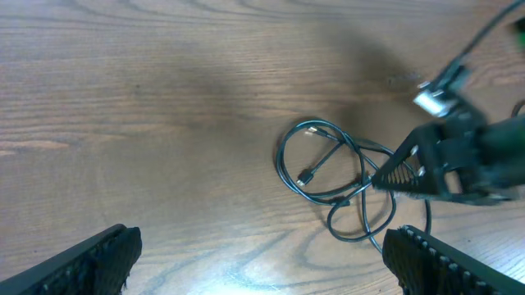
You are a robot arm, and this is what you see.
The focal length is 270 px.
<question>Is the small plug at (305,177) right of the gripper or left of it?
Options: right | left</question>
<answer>right</answer>
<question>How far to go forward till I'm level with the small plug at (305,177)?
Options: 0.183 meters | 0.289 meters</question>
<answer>0.289 meters</answer>
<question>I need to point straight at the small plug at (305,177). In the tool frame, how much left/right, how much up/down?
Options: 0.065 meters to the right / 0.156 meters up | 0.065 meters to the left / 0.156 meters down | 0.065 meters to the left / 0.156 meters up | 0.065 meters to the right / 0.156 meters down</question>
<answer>0.065 meters to the right / 0.156 meters down</answer>
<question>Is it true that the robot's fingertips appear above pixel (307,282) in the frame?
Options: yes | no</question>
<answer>yes</answer>
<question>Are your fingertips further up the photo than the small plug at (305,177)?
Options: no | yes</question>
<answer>no</answer>
